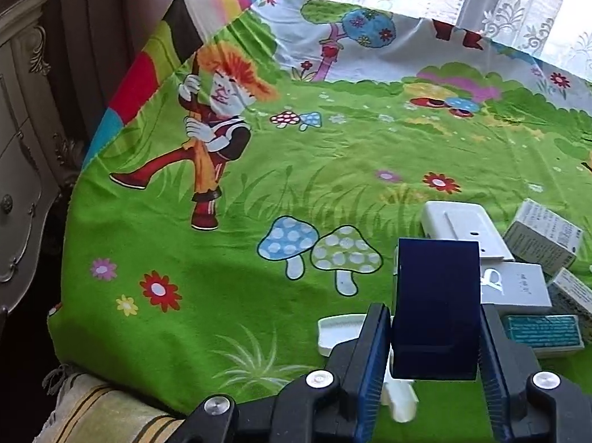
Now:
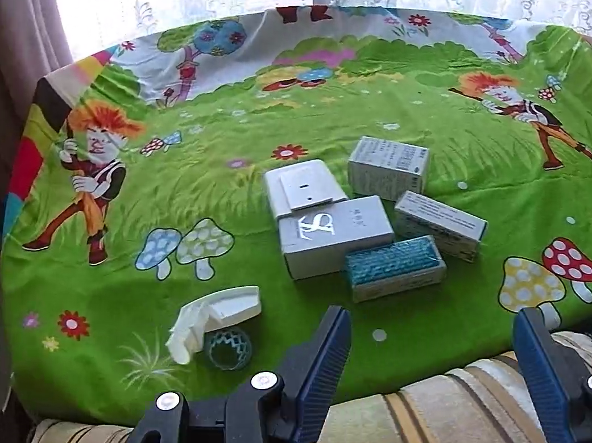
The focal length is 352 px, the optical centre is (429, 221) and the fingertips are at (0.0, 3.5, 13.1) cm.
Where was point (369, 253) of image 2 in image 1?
[526, 319]
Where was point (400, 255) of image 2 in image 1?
[552, 329]
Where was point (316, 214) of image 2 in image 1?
[487, 269]
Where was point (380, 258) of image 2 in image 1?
[536, 327]
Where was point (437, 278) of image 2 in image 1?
[569, 354]
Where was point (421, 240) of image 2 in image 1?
[569, 318]
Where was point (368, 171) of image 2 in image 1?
[529, 235]
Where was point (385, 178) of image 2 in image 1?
[542, 247]
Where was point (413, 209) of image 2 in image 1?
[567, 287]
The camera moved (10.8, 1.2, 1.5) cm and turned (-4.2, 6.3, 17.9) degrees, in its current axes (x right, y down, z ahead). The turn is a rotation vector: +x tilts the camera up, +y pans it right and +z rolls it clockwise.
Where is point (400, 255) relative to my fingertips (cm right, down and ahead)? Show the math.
In image 1: (552, 329)
Lens distortion: too large to triangulate
Depth ≈ 25.6 cm
Right of the camera = (x - centre x) × depth / focal length = (400 - 429) × 25.6 / 352 = -2.1 cm
Down from the camera = (y - centre y) × depth / focal length = (255 - 221) × 25.6 / 352 = 2.5 cm
From the fingertips = (right, down, depth) - fingertips = (-2.1, 2.5, 25.6) - (0.0, 3.5, 13.1) = (-2.1, -1.0, 12.5) cm
Would closing now pinch that exact spot? no
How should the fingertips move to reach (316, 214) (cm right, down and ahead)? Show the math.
In image 1: (487, 269)
Lens distortion: small
Without the rotation = (487, 269) rotated by (4.2, -6.3, -17.9) degrees = (456, 229)
Shift in x = 456 - 316 = 140 px
Pixels from centre = 456 - 429 = 27 px
Depth = (focal length × move right - pixels from centre × move ahead) / shift = (352 × 10.8 - 27 × 1.5) / 140 = (3801.6 - 40.5) / 140 = 3761.1 / 140 = 26.9 cm
Right of the camera ≈ -9.0 cm
Down from the camera ≈ -0.5 cm
From the fingertips = (right, down, depth) - fingertips = (-9.0, -0.5, 26.9) - (0.0, 3.5, 13.1) = (-9.0, -4.0, 13.8) cm
Would closing now pinch that exact spot? no
